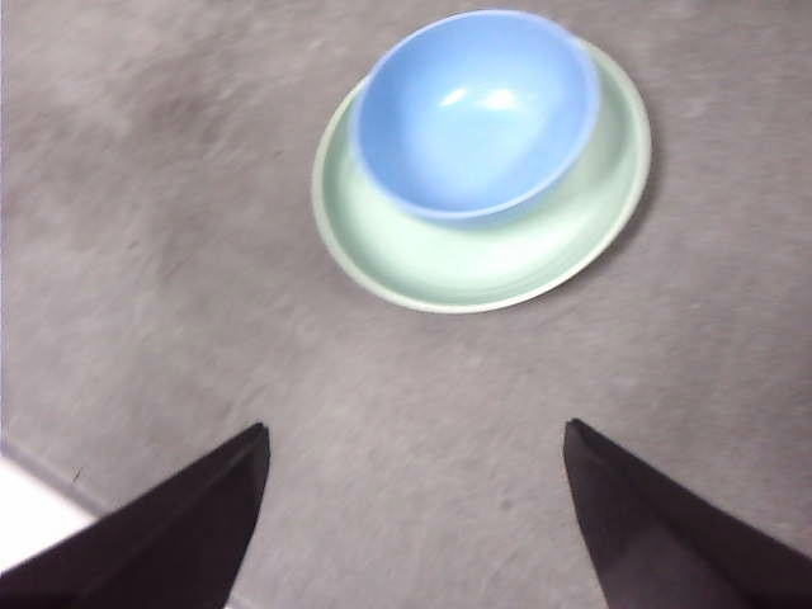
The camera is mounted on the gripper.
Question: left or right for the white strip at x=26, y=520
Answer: Left.

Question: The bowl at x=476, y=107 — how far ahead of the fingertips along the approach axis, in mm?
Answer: 308 mm.

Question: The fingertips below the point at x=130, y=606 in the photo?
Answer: No.

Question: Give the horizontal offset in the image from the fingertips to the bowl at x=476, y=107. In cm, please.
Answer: 4.1 cm right.

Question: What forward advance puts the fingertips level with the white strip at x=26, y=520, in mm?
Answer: 178 mm.

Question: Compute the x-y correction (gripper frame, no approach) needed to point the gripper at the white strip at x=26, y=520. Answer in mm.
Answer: 243 mm left, then 183 mm down.

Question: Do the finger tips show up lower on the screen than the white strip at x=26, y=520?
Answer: No.

